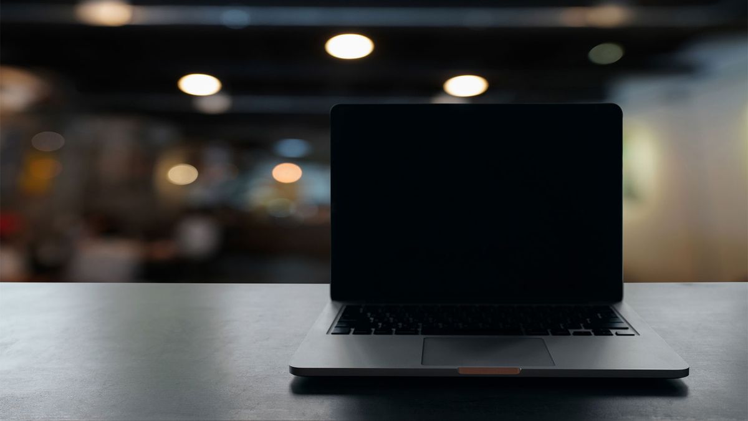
How far does the orange strip below trackpad near (489, 370) lie from the point of view of this shot? Reply in plain English.
Around 50.3 centimeters.

How far does the trackpad near (485, 352) lie from the point of view of this shot? Reply in plain English.
Around 53.5 centimeters.

How far does the black keyboard lie from the point of view of this shot? Reply in plain English.
Around 61.2 centimeters.

How far does the laptop lie from the point of view of this shot? Reply in plain English.
Around 70.5 centimeters.

How far does the screen bezel lie from the point of view of this shot? Reply in plain English.
Around 72.2 centimeters.

Tell me how long the screen bezel is, end to end. Reply in plain English.
Probably 31.0 centimeters.

